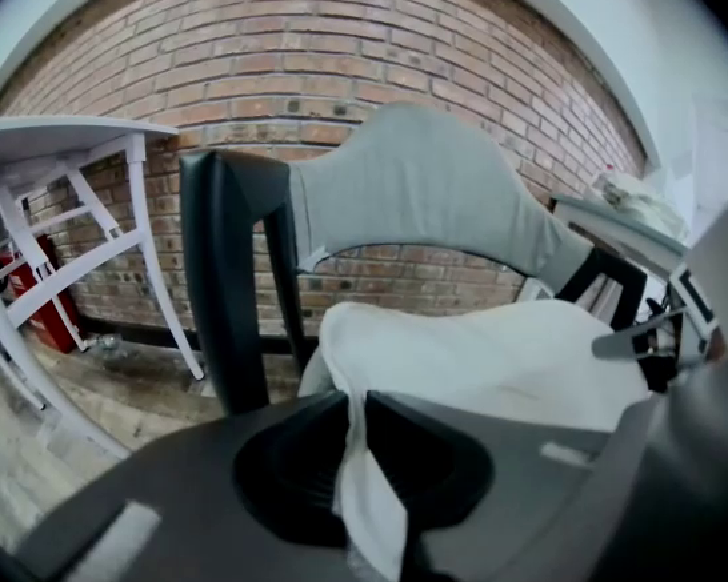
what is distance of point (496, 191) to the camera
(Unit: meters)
0.325 metres
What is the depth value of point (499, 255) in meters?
0.362 metres
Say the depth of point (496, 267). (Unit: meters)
0.690 metres
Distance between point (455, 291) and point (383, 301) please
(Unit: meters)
0.277 metres
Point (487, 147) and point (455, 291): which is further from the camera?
point (455, 291)
